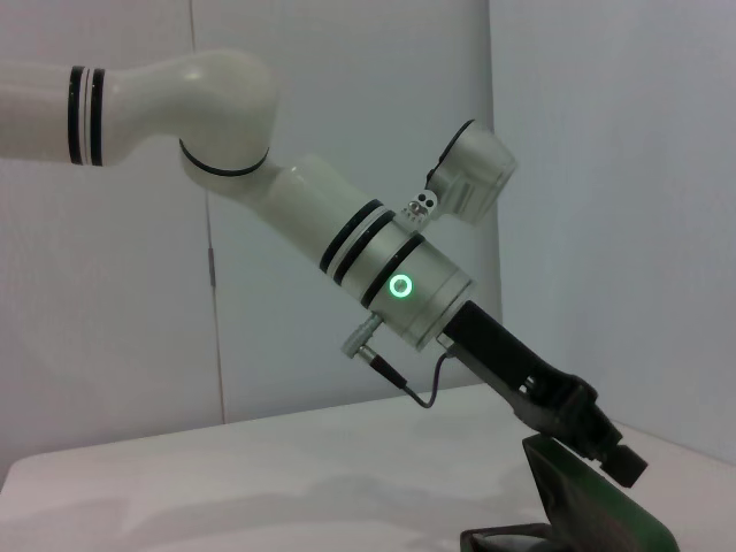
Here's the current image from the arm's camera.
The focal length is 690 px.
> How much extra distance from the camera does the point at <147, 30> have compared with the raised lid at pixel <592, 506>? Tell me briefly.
Around 0.383 m deeper.
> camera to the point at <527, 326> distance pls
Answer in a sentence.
The camera is 0.867 m from the point at <527, 326>.
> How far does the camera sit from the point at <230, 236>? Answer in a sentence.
The depth is 0.797 m.
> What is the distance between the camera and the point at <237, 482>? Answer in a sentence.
The point at <237, 482> sits about 0.642 m away.
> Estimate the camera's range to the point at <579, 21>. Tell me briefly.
Around 0.717 m.
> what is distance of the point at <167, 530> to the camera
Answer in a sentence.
It's 0.552 m away.
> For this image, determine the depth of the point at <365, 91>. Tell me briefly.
Looks like 0.830 m.
